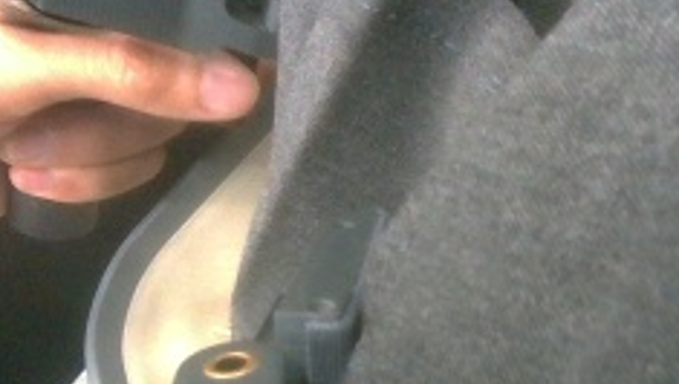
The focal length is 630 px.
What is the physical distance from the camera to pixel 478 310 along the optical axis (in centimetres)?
6.3

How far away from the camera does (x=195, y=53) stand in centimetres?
15.5

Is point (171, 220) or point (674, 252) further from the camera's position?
point (171, 220)

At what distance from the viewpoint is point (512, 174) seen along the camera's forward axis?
0.062m

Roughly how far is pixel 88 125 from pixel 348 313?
12.0 centimetres

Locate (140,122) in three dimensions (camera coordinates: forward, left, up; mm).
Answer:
(178, 51, 18)

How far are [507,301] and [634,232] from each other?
0.014 meters

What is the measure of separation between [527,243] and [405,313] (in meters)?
0.016

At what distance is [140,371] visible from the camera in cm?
23.8

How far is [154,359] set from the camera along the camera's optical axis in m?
0.241

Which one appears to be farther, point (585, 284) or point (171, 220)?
point (171, 220)

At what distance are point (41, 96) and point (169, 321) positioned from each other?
0.381ft

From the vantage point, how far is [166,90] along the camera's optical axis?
6.07 inches

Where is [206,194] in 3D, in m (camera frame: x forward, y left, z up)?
(0.256, 0.050, -0.001)

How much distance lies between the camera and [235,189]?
0.253 metres

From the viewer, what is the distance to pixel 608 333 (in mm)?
54

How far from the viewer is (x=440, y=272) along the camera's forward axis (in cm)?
6.6

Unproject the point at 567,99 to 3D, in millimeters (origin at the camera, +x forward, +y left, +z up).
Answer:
(59, -22, 9)

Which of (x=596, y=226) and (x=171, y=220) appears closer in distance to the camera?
(x=596, y=226)

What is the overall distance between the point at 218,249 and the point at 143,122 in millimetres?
83
